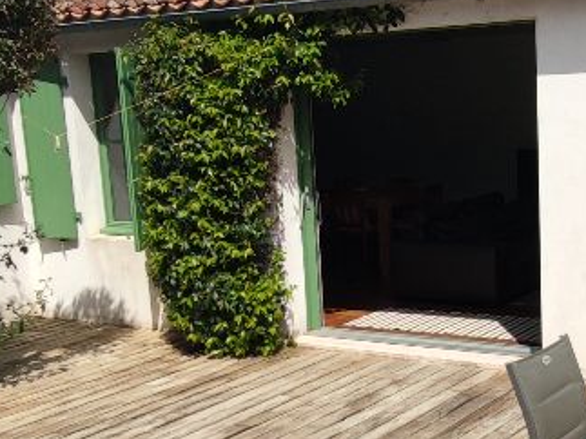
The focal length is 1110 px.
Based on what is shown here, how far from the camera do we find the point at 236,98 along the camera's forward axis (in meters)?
8.00

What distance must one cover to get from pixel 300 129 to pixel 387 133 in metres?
6.51

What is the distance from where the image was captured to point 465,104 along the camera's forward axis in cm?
1420

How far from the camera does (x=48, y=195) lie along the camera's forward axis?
9.52 meters

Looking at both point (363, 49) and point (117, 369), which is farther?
point (363, 49)

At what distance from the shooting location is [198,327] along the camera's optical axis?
8386mm

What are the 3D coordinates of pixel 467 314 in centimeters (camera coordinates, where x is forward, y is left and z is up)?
(934, -150, -82)

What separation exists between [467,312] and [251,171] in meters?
2.49

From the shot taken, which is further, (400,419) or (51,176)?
(51,176)

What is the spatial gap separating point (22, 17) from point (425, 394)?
349 centimetres

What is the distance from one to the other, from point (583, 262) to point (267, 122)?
8.23 ft

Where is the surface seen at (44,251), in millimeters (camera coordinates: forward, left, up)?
(10075, 2186, -304)

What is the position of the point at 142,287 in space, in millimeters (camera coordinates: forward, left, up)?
(9385, 1240, -586)

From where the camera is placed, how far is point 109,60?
9.25 m

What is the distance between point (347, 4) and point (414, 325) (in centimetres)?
271

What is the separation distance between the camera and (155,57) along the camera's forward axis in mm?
8238

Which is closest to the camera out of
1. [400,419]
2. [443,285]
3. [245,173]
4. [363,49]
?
[400,419]

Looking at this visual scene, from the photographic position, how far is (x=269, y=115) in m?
8.22

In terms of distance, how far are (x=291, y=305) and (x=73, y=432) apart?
7.97 feet

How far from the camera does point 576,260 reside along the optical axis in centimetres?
726

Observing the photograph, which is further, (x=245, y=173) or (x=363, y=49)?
(x=363, y=49)

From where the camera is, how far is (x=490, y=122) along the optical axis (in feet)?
46.2

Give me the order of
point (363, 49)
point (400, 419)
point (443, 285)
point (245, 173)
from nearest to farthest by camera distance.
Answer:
point (400, 419) < point (245, 173) < point (443, 285) < point (363, 49)
